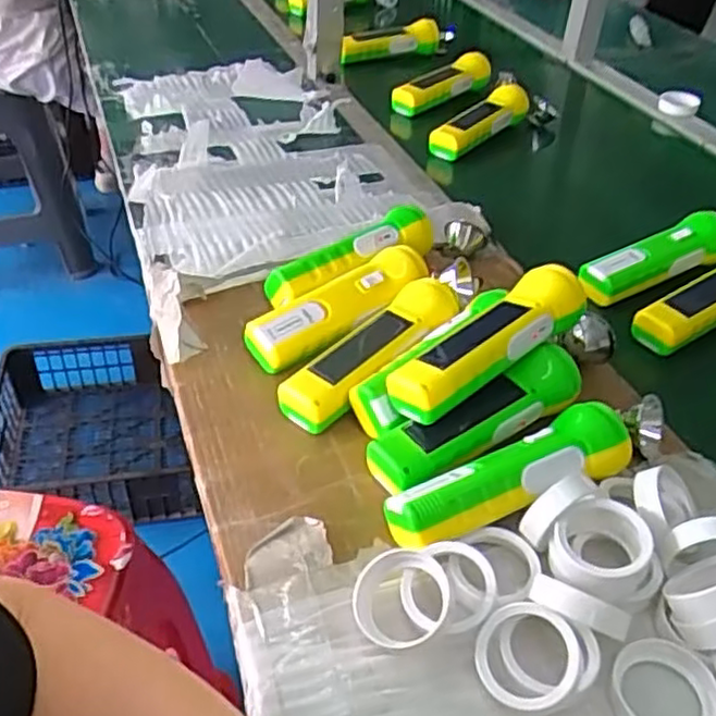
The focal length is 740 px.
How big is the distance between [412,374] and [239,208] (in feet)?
1.054

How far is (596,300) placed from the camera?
59.1cm

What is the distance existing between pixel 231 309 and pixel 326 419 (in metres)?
0.163

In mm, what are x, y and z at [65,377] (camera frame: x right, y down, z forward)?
(-587, 38, 1494)

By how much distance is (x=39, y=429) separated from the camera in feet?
4.770

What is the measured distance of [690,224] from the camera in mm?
610

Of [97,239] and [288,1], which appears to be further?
[97,239]

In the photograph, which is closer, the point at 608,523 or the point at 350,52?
the point at 608,523

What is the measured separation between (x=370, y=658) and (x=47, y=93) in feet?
4.066

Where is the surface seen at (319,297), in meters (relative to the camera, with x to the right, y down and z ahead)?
(-0.029, -0.046, 0.567)

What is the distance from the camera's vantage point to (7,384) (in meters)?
1.386

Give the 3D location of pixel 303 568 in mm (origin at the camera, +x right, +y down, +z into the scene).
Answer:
(-32, 122, 431)

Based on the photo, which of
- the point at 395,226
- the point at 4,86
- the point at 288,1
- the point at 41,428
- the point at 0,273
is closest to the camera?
the point at 395,226

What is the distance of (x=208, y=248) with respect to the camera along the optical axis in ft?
2.195

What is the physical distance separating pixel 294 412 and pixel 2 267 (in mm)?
1382

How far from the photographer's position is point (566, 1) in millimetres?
967

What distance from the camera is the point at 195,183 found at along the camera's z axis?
73.6cm

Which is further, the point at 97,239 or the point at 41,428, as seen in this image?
the point at 97,239

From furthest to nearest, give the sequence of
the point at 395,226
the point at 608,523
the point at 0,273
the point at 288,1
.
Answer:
the point at 0,273 > the point at 288,1 > the point at 395,226 > the point at 608,523

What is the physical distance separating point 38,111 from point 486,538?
49.93 inches

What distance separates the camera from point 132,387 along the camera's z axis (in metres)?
1.515

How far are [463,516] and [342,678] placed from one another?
0.363 ft

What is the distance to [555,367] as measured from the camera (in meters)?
0.493
